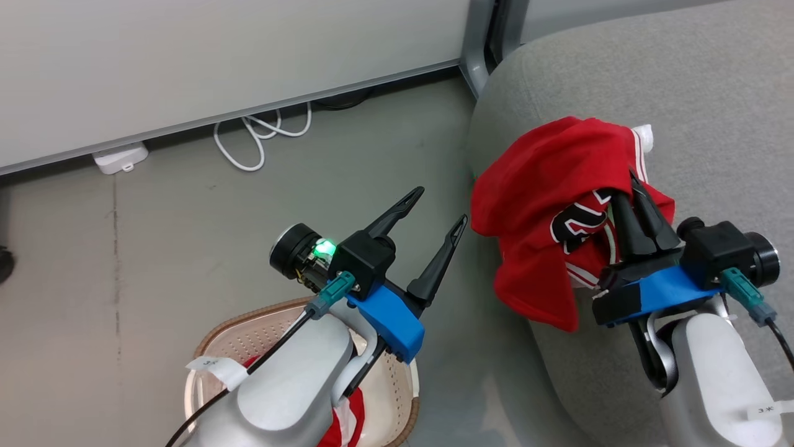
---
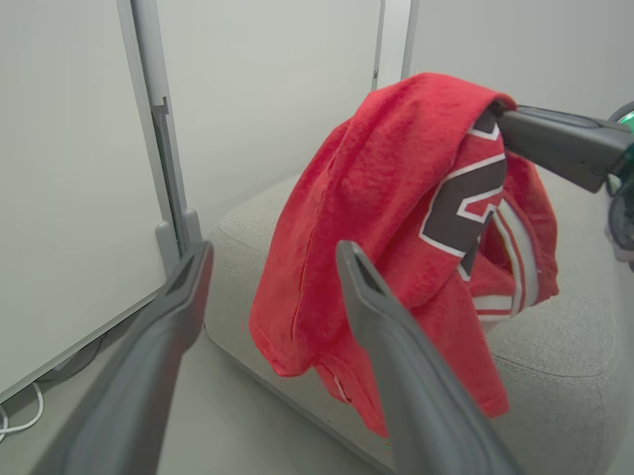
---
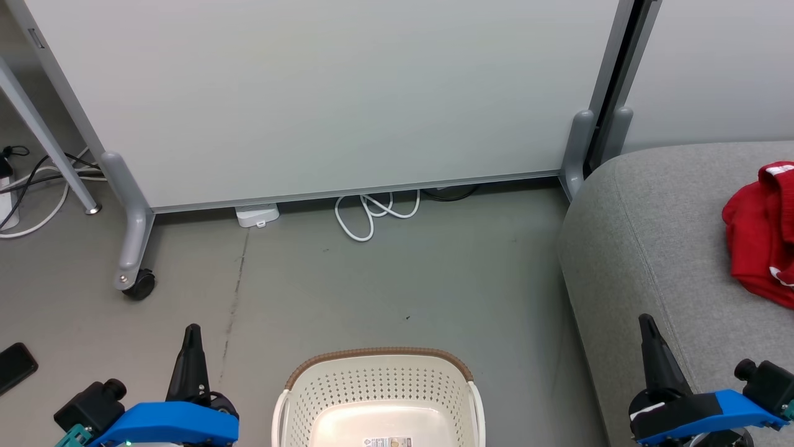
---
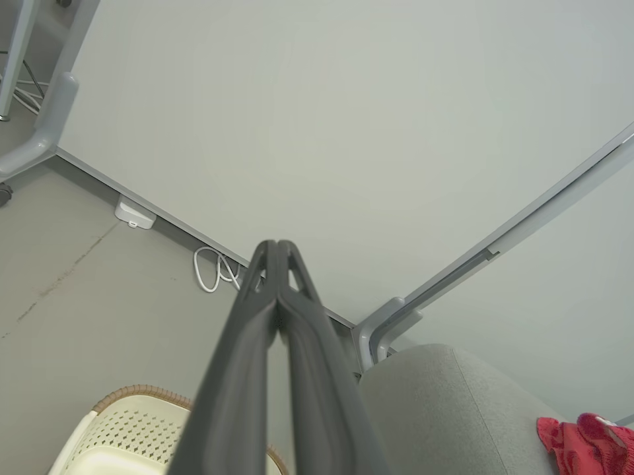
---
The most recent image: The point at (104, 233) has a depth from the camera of 687mm.
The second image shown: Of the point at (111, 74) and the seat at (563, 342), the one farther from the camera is the point at (111, 74).
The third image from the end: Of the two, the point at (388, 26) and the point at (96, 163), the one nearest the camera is the point at (96, 163).
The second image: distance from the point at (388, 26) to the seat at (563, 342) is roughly 1404mm
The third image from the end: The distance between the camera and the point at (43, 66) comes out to 426mm.
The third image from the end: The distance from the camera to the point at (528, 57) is 1115mm.
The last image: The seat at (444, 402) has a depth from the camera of 588mm.
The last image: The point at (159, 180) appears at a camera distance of 712mm.
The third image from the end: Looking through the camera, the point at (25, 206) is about 460mm away.
